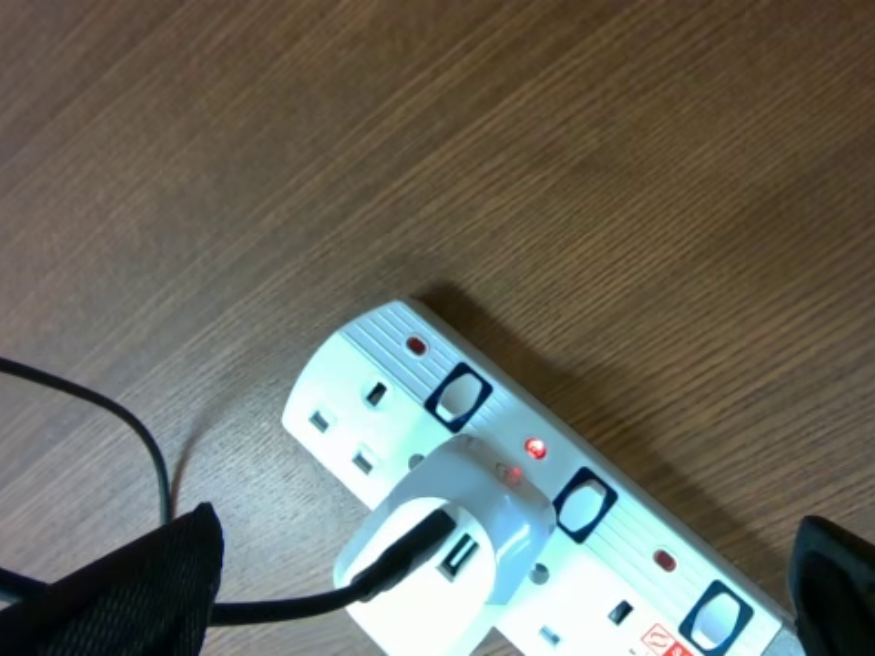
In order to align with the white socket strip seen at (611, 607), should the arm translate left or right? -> Right, no doubt.
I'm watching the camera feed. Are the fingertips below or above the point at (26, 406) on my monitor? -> The fingertips appear below the point at (26, 406) in the frame.
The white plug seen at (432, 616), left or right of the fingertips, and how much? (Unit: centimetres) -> About 2.1 centimetres to the left.
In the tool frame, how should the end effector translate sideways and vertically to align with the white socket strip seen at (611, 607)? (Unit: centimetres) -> You'd move 3.3 centimetres to the right and 9.0 centimetres down.
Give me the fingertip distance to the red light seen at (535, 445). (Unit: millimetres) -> Looks like 103 millimetres.
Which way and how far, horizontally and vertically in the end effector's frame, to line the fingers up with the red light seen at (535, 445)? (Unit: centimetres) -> To center the red light seen at (535, 445) on the tool axis, the gripper moves 0.9 centimetres to the right and 4.7 centimetres down.
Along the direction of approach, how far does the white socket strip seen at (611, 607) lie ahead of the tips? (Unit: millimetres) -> 63 millimetres.
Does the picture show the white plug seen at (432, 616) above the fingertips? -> No.
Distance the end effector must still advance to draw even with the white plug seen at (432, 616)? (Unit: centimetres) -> About 4.5 centimetres, forward only.
